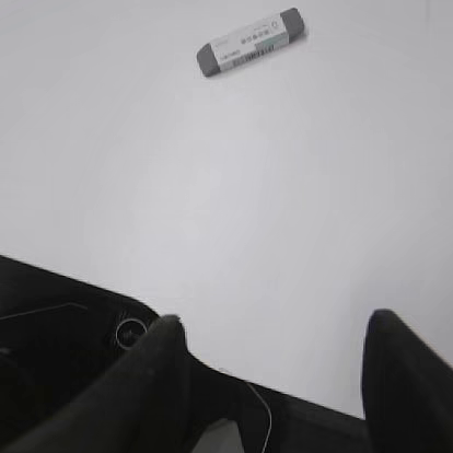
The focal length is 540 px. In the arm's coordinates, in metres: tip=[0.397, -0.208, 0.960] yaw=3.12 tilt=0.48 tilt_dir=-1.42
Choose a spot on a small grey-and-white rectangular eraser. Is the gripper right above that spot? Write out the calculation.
Small grey-and-white rectangular eraser: at (254, 41)
Going straight down, the gripper lands at: (301, 300)
Gap right in the image ≈ -0.025 m
Gap up in the image ≈ 0.146 m
Image right, in the arm's axes = (cos(yaw), sin(yaw)) = (cos(3.12), sin(3.12)) = (-1.000, 0.022)
Image up, in the arm's axes = (-sin(yaw), cos(yaw)) = (-0.022, -1.000)
Move = gap right × image right + gap up × image up = -0.025 × (-1.000, 0.022) + 0.146 × (-0.022, -1.000) = (0.022, -0.147) m
Goal = tip + move = (0.397, -0.208) + (0.022, -0.147) = (0.419, -0.355) m
Distance to move = √(0.022² + (-0.147)²) = 0.149 m
Lined up (within 0.02 m)? 0.149 ≥ 0.02, so no
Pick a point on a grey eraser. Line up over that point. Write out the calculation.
Grey eraser: at (210, 65)
Going straight down, the gripper lands at: (301, 300)
Gap right in the image ≈ -0.050 m
Gap up in the image ≈ 0.134 m
Image right, in the arm's axes = (cos(yaw), sin(yaw)) = (cos(3.12), sin(3.12)) = (-1.000, 0.022)
Image up, in the arm's axes = (-sin(yaw), cos(yaw)) = (-0.022, -1.000)
Move = gap right × image right + gap up × image up = -0.050 × (-1.000, 0.022) + 0.134 × (-0.022, -1.000) = (0.047, -0.135) m
Goal = tip + move = (0.397, -0.208) + (0.047, -0.135) = (0.444, -0.343) m
Distance to move = √(0.047² + (-0.135)²) = 0.143 m
Lined up already (within 0.02 m)? 0.143 ≥ 0.02, so no
